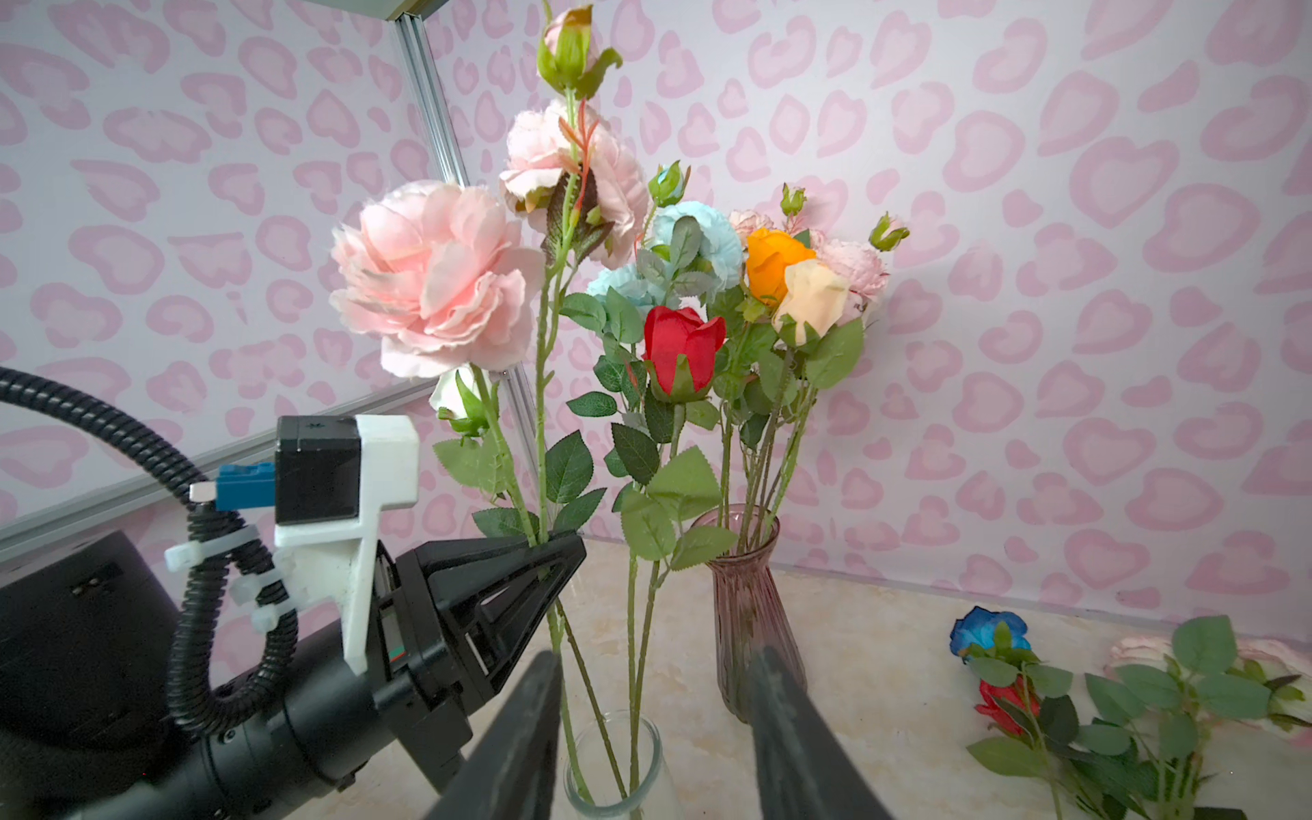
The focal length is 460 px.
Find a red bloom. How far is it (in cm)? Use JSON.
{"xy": [689, 337], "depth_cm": 29.6}
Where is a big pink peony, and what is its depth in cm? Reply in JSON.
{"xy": [535, 141], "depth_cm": 20.1}
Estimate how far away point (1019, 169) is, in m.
0.476
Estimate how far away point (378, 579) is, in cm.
21.9
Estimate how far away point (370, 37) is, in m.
0.753
